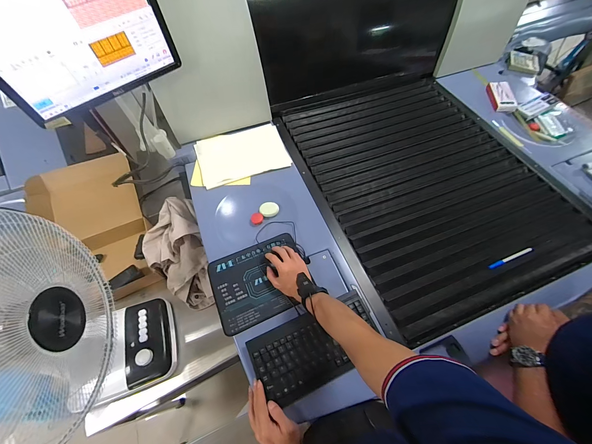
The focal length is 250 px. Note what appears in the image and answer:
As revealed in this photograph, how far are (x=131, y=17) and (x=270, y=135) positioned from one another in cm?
50.6

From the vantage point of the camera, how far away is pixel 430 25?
1.110m

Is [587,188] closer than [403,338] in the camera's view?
No

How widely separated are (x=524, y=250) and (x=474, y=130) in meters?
0.498

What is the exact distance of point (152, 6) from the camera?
1.915ft

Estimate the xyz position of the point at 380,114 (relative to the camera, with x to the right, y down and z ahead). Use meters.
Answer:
(0.340, -0.434, 1.019)

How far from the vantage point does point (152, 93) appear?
0.790m

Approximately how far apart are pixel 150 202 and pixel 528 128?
176.9 cm

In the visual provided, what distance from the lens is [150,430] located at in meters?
1.170

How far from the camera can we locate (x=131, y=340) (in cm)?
83.1

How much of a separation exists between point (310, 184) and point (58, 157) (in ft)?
3.562

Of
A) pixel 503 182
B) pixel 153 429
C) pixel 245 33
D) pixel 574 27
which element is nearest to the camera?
pixel 245 33

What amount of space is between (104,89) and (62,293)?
48.4 centimetres

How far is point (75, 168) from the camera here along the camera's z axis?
3.609 feet

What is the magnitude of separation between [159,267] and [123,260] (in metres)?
0.194

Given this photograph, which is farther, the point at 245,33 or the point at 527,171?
the point at 527,171

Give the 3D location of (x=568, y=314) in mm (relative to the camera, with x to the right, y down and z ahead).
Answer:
(631, 214, 583)

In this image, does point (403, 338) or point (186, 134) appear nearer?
point (403, 338)

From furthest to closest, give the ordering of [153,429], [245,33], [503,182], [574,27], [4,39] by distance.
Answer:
[574,27] > [153,429] > [503,182] > [245,33] > [4,39]

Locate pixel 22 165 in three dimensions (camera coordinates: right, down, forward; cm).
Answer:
(-113.6, -23.3, 104.8)

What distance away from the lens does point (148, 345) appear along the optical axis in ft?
2.623

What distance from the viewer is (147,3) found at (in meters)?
0.574

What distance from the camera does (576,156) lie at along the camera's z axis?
83.5cm
